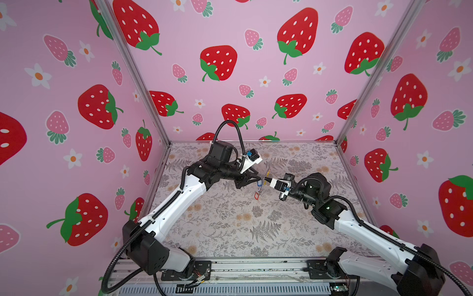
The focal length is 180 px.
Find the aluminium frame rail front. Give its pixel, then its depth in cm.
(299, 276), 74.8 cm
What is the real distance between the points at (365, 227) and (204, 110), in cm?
95.4
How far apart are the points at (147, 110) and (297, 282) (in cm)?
114.0
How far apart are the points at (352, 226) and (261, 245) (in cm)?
43.8
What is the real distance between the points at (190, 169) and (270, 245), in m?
0.54
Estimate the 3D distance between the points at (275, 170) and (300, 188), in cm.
46.7
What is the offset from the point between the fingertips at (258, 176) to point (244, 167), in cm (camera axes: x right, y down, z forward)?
-5.8, -4.1, -11.0
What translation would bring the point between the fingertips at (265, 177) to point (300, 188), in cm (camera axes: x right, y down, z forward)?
11.2, 3.0, -7.9
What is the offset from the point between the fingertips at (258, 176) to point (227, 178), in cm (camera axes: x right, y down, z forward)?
-11.5, 0.0, -8.4
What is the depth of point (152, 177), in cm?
110.1
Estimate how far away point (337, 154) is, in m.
1.19
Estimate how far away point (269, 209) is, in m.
0.93
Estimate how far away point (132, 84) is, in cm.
91.5
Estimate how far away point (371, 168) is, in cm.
96.1
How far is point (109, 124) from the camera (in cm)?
75.1
